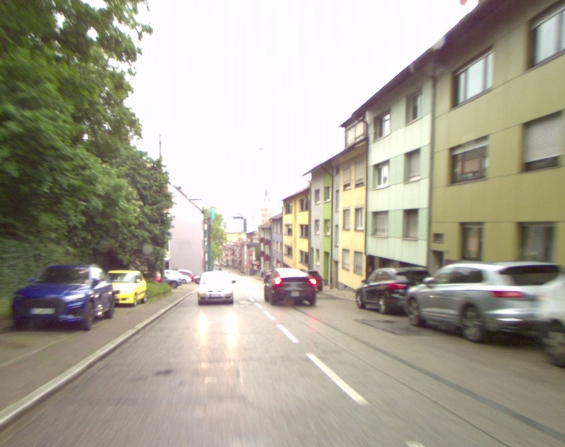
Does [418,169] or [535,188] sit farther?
[418,169]

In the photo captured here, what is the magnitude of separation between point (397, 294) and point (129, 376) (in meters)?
10.9

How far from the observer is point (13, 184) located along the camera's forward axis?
12.4m

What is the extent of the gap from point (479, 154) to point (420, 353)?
10947mm

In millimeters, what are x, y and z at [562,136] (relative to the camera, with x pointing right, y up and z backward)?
(6940, 2095, -13749)

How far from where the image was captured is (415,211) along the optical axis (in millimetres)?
22845

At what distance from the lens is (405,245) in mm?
23246

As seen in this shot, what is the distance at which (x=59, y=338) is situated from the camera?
10.1m

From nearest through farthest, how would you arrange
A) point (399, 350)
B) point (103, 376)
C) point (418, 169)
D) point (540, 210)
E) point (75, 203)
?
point (103, 376) → point (399, 350) → point (540, 210) → point (75, 203) → point (418, 169)

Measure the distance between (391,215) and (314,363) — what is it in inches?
700

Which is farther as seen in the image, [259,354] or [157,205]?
[157,205]

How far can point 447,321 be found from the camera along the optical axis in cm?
1148

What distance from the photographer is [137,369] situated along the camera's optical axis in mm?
7652

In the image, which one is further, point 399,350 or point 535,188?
point 535,188

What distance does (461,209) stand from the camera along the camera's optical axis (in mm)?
18346

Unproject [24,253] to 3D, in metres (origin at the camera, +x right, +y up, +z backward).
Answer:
(-8.77, -0.97, -14.66)

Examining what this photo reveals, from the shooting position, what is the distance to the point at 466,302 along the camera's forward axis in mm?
10609

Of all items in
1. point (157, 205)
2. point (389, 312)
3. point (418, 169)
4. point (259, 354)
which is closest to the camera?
point (259, 354)

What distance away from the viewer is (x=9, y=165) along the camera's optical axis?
1112 centimetres

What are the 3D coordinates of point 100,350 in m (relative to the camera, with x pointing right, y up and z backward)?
(-3.76, -2.59, -8.95)

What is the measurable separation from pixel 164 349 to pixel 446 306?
659 centimetres

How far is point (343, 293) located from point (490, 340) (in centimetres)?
2044

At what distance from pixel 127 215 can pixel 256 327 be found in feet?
37.1
